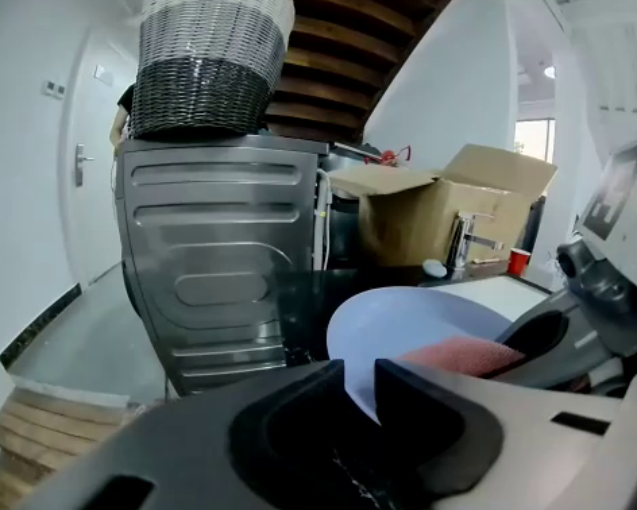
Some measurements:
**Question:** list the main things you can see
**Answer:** A woven basket on a grey metal appliance, an open cardboard box, a tap, a red cup, a pale blue round item, a pink cloth-like item and wooden stairs.

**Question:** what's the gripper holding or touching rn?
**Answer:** Nothing that I can see

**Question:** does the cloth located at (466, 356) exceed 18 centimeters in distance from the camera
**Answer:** no

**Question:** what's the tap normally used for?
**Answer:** Running water for washing

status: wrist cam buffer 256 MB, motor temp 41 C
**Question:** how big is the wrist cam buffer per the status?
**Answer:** The wrist cam buffer is 256 MB.

